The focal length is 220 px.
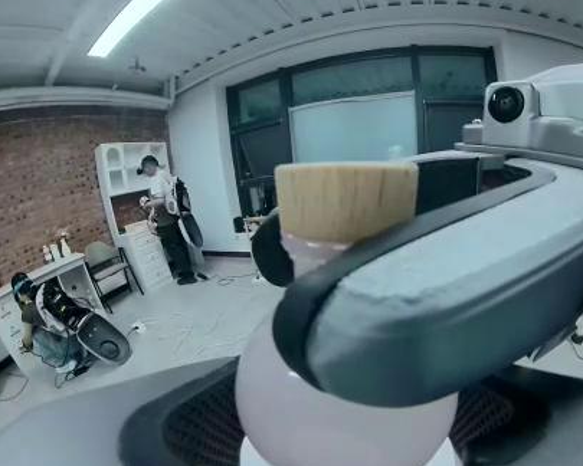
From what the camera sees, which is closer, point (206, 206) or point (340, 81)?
point (340, 81)

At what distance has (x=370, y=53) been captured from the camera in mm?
2119

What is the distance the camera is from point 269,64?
8.234 feet

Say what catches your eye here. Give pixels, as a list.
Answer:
- container [343,425]

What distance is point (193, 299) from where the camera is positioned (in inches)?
87.67

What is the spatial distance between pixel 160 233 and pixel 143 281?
613 mm

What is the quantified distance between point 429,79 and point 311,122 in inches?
60.98

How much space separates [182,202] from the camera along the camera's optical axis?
2645 millimetres

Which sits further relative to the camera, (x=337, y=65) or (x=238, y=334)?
(x=337, y=65)

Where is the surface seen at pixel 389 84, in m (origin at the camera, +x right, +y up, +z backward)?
(1.074, 1.827, -2.161)

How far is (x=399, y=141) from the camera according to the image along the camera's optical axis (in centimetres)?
227.1

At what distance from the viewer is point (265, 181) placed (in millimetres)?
3206

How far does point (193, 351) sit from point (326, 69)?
10.841 ft

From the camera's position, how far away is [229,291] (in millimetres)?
2305

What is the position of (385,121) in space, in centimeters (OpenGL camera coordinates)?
(105.5, 136.5, -228.6)

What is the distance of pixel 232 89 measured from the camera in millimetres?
3047

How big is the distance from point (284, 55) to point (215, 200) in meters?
2.18

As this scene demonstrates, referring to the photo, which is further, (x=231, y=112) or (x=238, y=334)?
(x=231, y=112)
